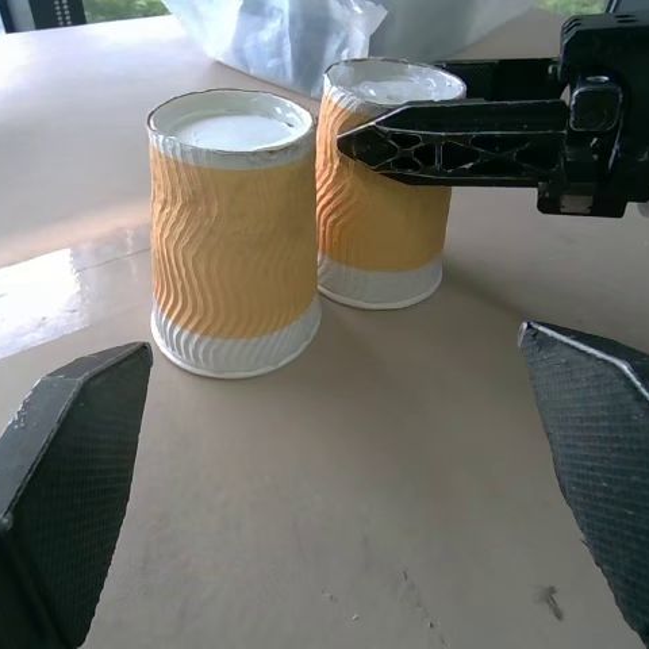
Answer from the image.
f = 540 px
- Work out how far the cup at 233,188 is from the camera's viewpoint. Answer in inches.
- 6.6 inches
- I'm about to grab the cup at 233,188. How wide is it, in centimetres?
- 5.9 centimetres
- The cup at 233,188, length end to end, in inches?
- 4.1 inches
